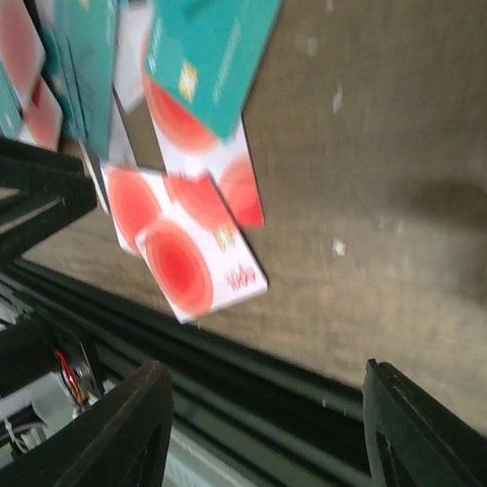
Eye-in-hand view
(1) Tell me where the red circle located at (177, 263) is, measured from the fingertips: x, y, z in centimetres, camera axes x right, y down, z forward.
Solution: (-4.5, -2.4, 10.9)
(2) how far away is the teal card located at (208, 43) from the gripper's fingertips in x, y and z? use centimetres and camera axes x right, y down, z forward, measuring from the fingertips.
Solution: (-2.0, -10.4, 4.2)
